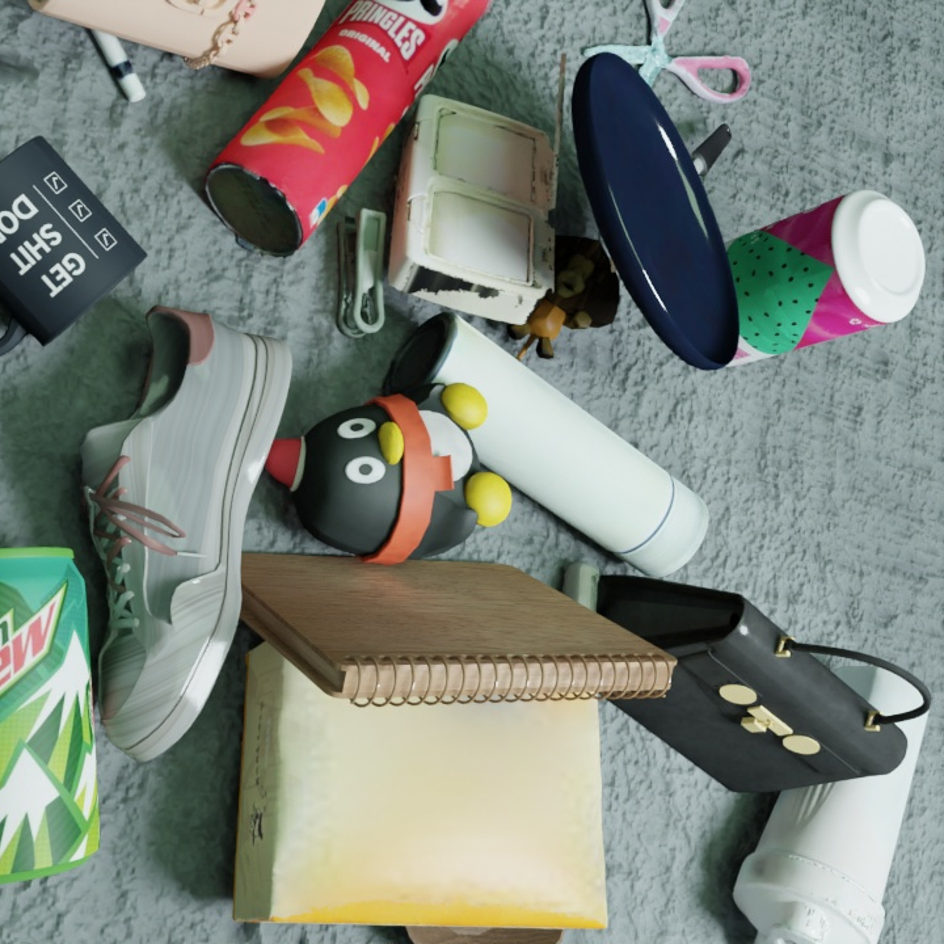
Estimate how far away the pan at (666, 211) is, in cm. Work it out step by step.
Edges: (594, 54), (710, 369)
Physical span ≈ 21.8 cm
Span in the image = √((710 − 594)² + (369 − 54)²) = 336 px
Focal length ≈ 1200 px
Distance = focal length × physical span ÷ span in the image = 1200 × 21.8 ÷ 336 = 77.9 cm
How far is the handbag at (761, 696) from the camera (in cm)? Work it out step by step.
Edges: (592, 605), (907, 747)
Physical span ≈ 21.6 cm
Span in the image = √((907 − 592)² + (747 − 605)²) = 346 px
Distance = focal length × physical span ÷ span in the image = 1200 × 21.6 ÷ 346 = 74.9 cm
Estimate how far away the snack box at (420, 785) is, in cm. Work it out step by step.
Edges: (238, 785), (601, 785)
Physical span ≈ 19.6 cm
Span in the image = 601 − 238 = 363 px
Distance = focal length × physical span ÷ span in the image = 1200 × 19.6 ÷ 363 = 64.8 cm
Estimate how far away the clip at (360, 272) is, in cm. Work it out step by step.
Edges: (361, 209), (361, 338)
Physical span ≈ 7.8 cm
Span in the image = 338 − 209 = 129 px
Distance = focal length × physical span ÷ span in the image = 1200 × 7.8 ÷ 129 = 72.6 cm
